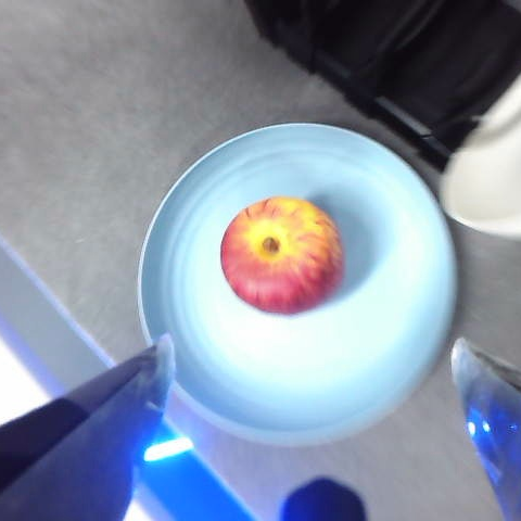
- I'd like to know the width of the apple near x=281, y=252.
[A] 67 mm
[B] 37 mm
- [A]
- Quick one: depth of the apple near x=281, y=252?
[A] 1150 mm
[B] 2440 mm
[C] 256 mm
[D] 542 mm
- [C]
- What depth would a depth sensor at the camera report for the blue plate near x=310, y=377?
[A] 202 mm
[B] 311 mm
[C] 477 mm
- [B]
